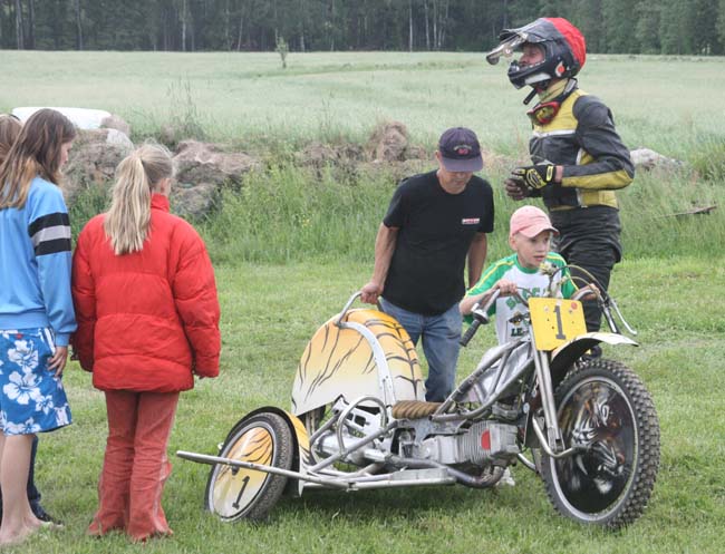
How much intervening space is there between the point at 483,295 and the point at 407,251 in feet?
7.40

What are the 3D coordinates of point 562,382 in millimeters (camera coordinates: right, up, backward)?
(862, -456, -9766)

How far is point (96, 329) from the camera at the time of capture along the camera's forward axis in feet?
32.2

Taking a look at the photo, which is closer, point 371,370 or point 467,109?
point 371,370

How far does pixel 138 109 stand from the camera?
139ft

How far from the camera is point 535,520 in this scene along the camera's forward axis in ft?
33.6

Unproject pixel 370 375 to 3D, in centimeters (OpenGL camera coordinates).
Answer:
(4, -49, -1132)

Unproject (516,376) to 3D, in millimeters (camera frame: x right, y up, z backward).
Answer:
(665, -427, -9766)

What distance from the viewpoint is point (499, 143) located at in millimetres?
37125

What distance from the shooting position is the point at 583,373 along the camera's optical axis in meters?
9.62

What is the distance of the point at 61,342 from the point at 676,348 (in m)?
9.54

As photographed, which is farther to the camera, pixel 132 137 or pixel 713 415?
pixel 132 137

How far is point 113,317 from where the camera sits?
9.70m

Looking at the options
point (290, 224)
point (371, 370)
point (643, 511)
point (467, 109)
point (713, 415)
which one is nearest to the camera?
point (643, 511)

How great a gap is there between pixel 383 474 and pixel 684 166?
21482mm

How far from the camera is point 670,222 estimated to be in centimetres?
2742

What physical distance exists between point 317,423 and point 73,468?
4.71 ft

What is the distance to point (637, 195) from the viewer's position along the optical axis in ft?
92.8

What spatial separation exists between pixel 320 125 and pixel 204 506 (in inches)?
978

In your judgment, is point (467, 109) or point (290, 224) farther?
point (467, 109)

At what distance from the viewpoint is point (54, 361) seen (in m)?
9.87

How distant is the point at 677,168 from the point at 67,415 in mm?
22065

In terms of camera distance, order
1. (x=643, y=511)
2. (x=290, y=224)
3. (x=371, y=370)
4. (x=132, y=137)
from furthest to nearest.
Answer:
(x=132, y=137) > (x=290, y=224) > (x=371, y=370) > (x=643, y=511)
